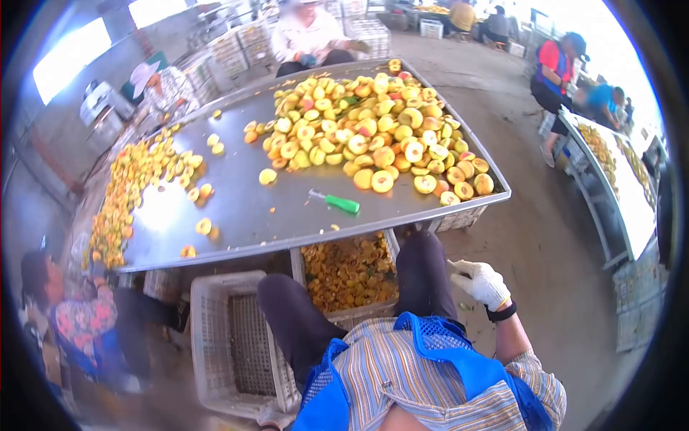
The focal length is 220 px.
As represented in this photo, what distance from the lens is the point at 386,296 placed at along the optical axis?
71.1 cm

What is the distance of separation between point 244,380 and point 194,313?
15.55 inches

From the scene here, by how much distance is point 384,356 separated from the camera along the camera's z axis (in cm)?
28.7

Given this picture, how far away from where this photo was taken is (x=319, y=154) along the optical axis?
0.722 metres

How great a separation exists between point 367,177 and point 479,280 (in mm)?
432

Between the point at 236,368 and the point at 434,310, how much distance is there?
2.867 ft

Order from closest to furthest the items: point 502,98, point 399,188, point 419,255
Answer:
1. point 419,255
2. point 399,188
3. point 502,98

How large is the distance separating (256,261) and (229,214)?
371 mm

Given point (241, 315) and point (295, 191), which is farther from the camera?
point (241, 315)

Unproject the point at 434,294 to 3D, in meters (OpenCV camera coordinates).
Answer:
(0.238, 0.199, 0.479)

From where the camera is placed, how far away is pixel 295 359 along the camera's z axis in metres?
0.422

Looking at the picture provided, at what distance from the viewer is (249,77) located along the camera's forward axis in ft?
6.781

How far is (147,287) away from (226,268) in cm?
46.7

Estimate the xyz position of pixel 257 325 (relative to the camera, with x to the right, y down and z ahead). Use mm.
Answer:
(-361, 502, 853)

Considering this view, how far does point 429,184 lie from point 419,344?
479mm

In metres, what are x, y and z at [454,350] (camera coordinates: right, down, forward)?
(0.166, 0.195, 0.236)

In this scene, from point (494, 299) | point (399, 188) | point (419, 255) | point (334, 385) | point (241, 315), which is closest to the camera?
point (334, 385)

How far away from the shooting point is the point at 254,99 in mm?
1133

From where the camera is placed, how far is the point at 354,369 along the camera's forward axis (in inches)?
11.03

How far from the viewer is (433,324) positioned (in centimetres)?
31.1

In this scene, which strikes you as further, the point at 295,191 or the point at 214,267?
the point at 214,267

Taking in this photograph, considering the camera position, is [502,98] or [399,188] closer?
[399,188]

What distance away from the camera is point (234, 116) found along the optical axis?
1.080m
